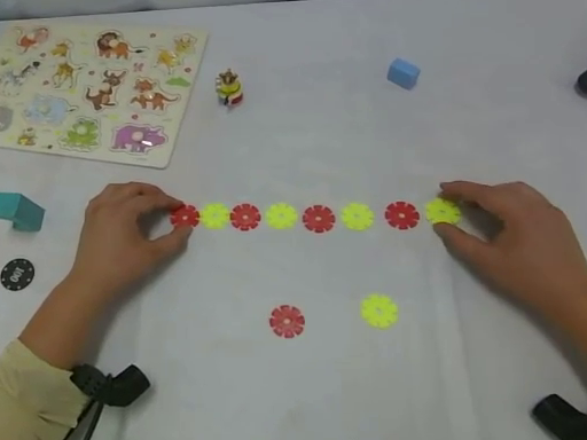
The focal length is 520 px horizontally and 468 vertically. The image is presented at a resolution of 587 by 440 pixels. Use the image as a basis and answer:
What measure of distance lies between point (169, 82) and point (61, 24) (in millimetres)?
213

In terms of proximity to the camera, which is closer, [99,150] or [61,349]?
[61,349]

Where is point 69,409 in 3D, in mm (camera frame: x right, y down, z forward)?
(-187, 176, 442)

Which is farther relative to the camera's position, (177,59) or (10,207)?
(177,59)

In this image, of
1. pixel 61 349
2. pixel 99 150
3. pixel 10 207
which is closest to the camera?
pixel 61 349

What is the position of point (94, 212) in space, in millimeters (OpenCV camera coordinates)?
(-200, -6, 512)

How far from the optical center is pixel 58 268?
1.802 feet

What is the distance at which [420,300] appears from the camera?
0.536 meters

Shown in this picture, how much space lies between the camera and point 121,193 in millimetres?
521

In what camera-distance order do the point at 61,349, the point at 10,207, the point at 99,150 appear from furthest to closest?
the point at 99,150, the point at 10,207, the point at 61,349

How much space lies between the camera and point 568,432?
47.5cm

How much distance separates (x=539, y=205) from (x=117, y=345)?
0.410 m

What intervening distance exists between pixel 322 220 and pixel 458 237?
12.7cm

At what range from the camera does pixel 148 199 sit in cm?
52.6

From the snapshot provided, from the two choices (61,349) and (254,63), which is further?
(254,63)

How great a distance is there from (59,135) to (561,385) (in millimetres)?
568

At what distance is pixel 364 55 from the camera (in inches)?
24.95

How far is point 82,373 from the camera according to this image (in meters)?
0.451

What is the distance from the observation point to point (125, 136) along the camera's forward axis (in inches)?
23.47

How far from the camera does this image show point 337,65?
63.1cm

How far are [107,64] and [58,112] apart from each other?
0.319 feet

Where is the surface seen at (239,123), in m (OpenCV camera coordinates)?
(-0.062, -0.126, 0.604)

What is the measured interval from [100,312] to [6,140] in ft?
0.961
